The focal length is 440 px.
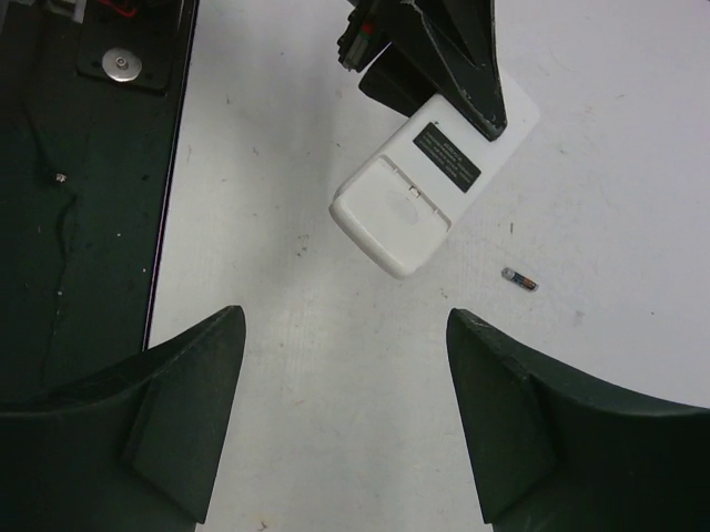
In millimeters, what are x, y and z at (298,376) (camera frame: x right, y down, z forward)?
(-47, 98, 384)

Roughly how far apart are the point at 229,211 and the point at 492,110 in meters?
0.24

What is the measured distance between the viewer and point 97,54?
0.36 metres

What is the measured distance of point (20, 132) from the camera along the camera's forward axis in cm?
33.6

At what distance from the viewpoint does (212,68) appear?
0.39 m

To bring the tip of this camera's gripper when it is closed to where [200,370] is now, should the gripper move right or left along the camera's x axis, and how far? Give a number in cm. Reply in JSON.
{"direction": "left", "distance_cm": 3.5}

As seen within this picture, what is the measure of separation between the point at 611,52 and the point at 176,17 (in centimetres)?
53.0

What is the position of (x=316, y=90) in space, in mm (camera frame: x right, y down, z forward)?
(-35, -169, 422)

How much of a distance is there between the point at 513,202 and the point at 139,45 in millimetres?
394

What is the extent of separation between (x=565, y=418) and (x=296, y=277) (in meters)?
0.34

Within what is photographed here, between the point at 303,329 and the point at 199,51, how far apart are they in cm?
26.8

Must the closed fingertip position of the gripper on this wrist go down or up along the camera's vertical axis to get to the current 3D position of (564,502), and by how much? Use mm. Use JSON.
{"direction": "down", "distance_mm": 21}

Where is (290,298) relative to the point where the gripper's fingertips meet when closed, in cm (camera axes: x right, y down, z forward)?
(-5.3, 1.2, 24.0)

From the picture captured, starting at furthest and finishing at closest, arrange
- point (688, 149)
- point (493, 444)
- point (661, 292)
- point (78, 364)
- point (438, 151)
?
point (688, 149), point (661, 292), point (78, 364), point (438, 151), point (493, 444)

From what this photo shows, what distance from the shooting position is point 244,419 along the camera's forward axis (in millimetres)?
365

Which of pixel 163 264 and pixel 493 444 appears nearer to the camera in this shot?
pixel 493 444

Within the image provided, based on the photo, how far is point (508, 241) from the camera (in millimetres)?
473

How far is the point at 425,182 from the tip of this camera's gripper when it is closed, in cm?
9.3

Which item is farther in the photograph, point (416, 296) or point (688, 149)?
point (688, 149)

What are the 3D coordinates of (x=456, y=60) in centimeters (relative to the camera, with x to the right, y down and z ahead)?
(5.2, -10.2, 21.6)

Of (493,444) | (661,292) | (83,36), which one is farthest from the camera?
(661,292)

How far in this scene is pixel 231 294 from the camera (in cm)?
37.4

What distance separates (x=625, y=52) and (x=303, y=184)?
1.593ft

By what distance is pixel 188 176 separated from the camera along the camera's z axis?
37.4 cm

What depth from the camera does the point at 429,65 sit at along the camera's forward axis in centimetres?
21.3

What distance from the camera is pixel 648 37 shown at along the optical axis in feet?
1.94
